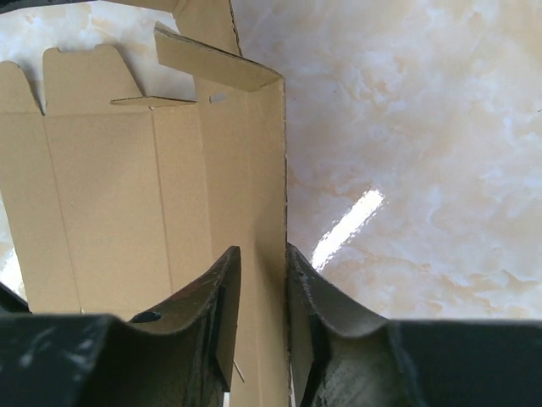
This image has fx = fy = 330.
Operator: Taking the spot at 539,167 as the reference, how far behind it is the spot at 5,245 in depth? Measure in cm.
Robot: Just about 6.7 cm.
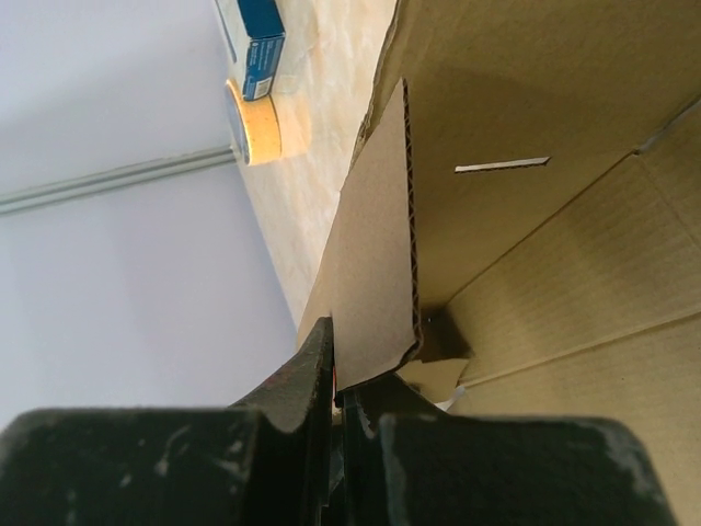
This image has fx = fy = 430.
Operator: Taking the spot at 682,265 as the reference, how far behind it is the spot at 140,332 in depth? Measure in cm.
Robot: Just about 68.4 cm.
